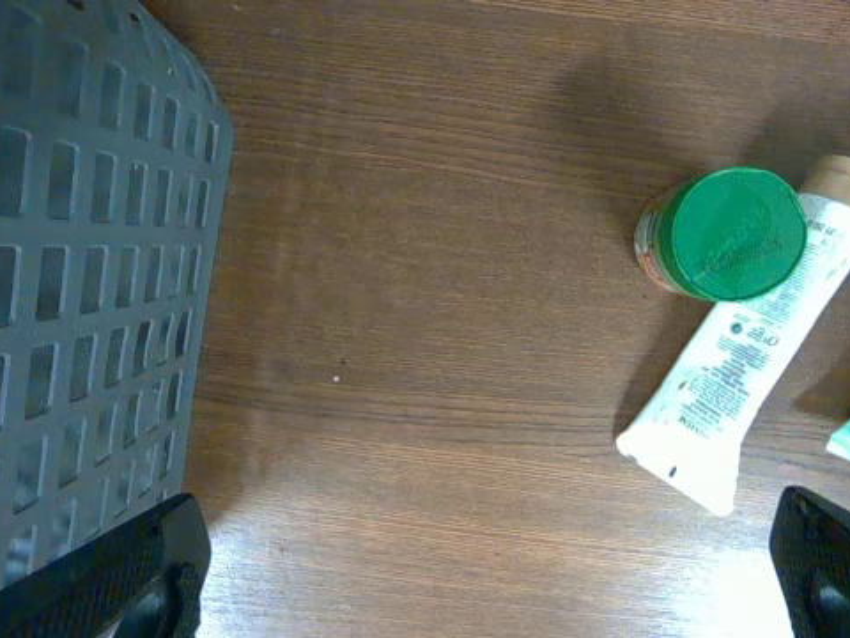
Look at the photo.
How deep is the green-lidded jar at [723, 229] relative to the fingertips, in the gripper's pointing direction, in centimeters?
19.7
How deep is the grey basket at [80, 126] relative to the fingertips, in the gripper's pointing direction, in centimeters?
14.1
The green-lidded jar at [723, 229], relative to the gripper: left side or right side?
right
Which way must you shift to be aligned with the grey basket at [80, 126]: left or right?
left
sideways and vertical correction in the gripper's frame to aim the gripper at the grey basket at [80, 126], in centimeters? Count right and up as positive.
[-14.7, 4.5]
